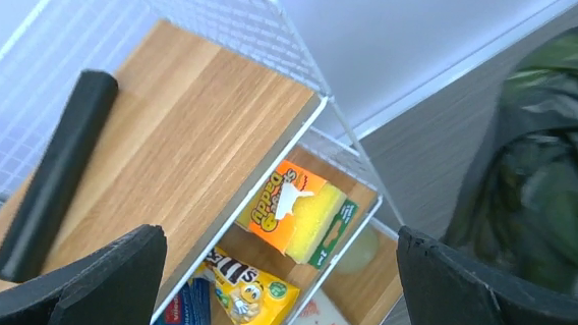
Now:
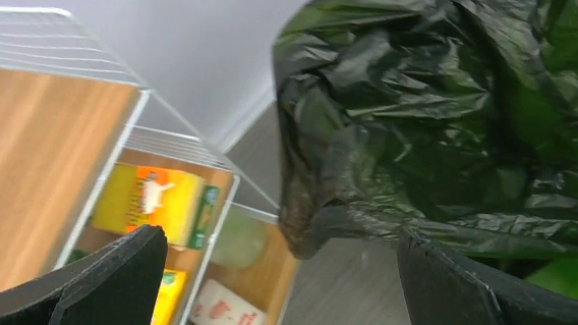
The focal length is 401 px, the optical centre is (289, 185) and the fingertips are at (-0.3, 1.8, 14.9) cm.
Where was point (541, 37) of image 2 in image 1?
out of view
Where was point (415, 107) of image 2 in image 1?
out of view
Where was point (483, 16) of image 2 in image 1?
out of view
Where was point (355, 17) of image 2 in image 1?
out of view
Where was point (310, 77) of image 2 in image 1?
[558, 144]
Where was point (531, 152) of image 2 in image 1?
out of view
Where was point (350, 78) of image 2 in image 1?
out of view
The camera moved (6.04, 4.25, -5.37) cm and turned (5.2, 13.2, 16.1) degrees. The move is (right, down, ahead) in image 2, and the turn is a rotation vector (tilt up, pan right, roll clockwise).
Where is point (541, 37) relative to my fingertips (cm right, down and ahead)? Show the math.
Same point in image 1: out of view, so can't triangulate
Estimated depth ~ 25.6 cm
Right of the camera ~ 16.4 cm
Down from the camera ~ -9.6 cm
Offset = (right, down, depth) - fingertips = (16.4, -9.6, 25.6) - (-0.3, 1.8, 14.9) = (16.7, -11.4, 10.7) cm
If I closed now, would that point be between the fingertips? no
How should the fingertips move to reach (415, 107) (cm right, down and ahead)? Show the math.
Same point in image 1: out of view, so can't triangulate
Estimated depth ~ 27.7 cm
Right of the camera = (x - centre x) * depth / focal length = (415 - 289) * 27.7 / 401 = 8.7 cm
Down from the camera = (y - centre y) * depth / focal length = (107 - 185) * 27.7 / 401 = -5.4 cm
Offset = (right, down, depth) - fingertips = (8.7, -5.4, 27.7) - (-0.3, 1.8, 14.9) = (9.0, -7.2, 12.8) cm
If I closed now, would that point be between the fingertips? no
